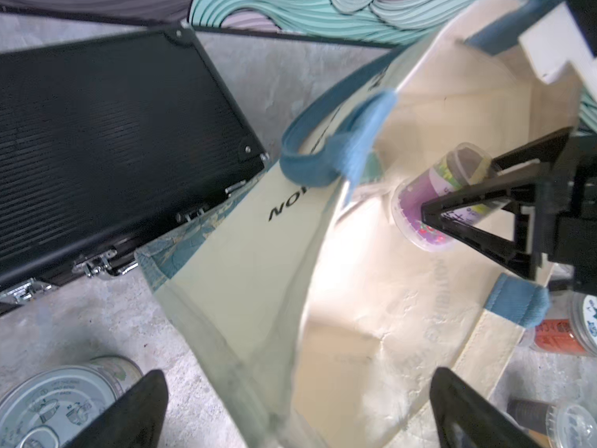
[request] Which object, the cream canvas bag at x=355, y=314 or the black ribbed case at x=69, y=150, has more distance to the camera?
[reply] cream canvas bag
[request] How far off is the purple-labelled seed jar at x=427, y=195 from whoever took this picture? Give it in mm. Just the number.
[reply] 225
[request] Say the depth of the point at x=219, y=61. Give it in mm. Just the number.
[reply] 397
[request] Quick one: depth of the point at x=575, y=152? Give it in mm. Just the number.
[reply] 160
